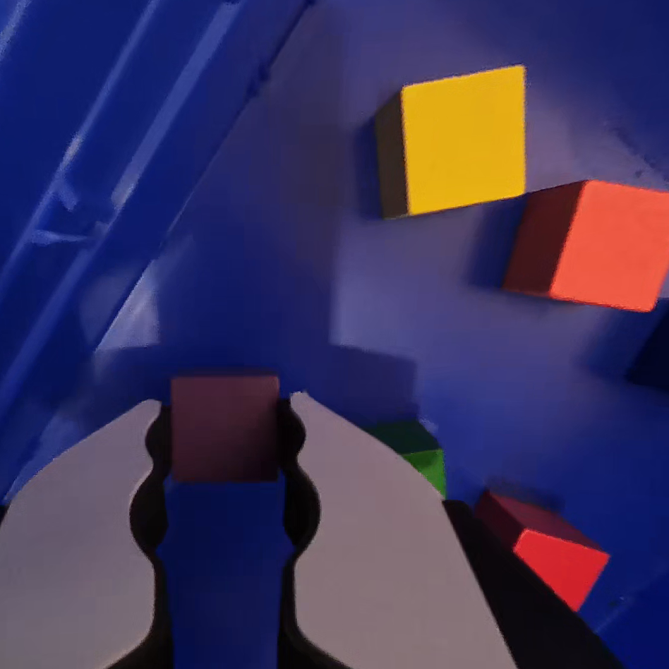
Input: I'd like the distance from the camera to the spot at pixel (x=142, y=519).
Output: Approximately 91 mm.
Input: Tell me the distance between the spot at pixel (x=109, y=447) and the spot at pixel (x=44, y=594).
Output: Approximately 37 mm.
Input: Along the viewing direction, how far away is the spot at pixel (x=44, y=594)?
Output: Approximately 67 mm.
